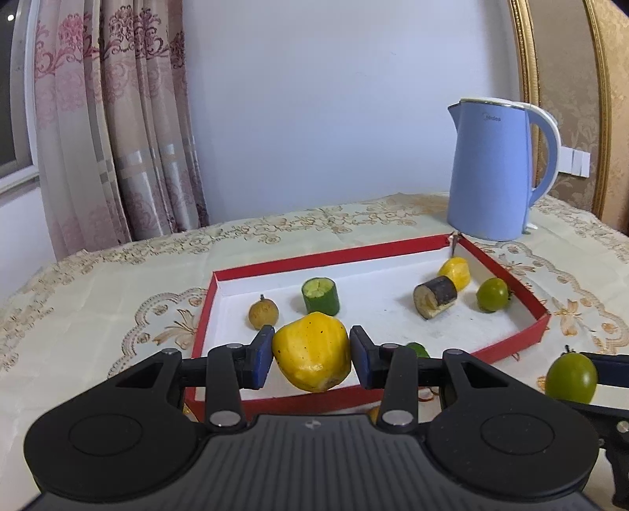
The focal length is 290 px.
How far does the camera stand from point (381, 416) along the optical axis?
6.1 centimetres

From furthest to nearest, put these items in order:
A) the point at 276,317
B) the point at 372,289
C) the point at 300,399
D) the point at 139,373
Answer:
1. the point at 372,289
2. the point at 276,317
3. the point at 300,399
4. the point at 139,373

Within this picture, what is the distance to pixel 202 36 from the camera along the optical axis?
0.914m

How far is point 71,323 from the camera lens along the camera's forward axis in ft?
1.005

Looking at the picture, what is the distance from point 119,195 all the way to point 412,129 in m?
1.028

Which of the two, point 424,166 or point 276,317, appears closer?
point 276,317

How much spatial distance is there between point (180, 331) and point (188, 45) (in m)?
1.260

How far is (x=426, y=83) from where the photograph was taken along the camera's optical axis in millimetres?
867

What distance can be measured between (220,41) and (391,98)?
0.742m

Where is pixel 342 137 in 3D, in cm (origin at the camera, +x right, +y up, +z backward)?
(11.5, 47.5, -105.5)

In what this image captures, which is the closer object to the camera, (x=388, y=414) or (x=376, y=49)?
(x=388, y=414)

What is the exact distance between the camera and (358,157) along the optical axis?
1.082m

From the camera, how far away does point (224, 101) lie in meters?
1.052

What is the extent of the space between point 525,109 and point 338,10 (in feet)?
2.862

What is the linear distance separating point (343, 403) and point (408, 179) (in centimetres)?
105.2

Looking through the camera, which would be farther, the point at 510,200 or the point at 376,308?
the point at 510,200

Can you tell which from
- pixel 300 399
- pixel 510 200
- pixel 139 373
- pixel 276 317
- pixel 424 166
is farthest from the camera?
pixel 424 166

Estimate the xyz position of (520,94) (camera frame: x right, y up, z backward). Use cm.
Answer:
(66.9, 53.6, -65.3)

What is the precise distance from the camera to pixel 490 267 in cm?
30.1

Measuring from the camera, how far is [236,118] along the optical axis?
1083 mm

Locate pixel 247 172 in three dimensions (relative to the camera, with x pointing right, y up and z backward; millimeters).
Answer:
(-273, 377, -1185)

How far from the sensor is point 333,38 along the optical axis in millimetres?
864

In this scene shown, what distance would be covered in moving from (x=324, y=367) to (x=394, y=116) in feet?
3.533
